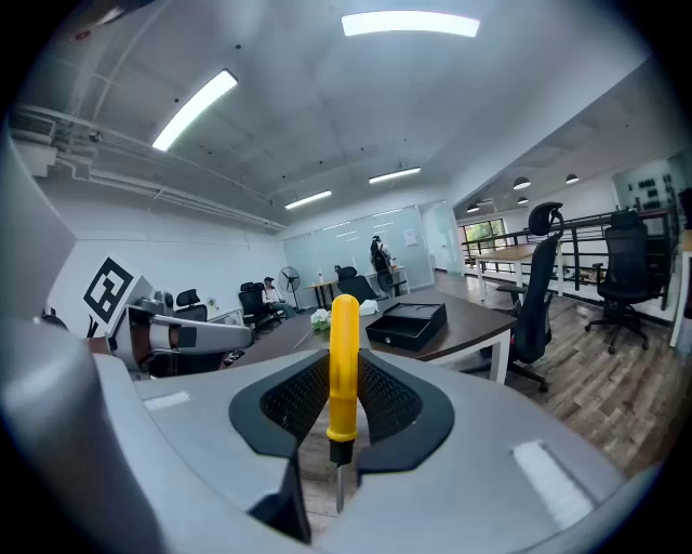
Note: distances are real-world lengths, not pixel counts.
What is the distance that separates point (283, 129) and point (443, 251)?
211.16 inches

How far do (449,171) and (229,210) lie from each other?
5401 mm

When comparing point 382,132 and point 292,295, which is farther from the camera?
point 292,295

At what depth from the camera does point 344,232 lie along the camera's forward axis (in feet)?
15.387

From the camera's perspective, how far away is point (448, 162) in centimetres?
343.8

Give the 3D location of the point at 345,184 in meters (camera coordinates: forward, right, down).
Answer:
(4.653, -0.103, -2.677)

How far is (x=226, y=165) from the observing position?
105.08 inches

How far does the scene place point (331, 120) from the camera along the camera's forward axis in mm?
2388

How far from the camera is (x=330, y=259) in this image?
477.3cm

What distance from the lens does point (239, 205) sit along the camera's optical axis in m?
3.377

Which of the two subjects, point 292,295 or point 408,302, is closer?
point 408,302

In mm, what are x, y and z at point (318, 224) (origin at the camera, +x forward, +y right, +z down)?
(4851, -935, -1447)

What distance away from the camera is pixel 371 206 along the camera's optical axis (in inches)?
179.40

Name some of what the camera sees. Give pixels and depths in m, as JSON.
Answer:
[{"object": "yellow handle", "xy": [343, 367], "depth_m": 0.100}]

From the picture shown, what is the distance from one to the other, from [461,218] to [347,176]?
3.810m

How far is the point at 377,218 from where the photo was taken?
14.861 feet

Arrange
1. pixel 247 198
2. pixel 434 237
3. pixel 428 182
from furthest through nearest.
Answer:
pixel 434 237 > pixel 428 182 > pixel 247 198

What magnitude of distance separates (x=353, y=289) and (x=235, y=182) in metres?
3.060
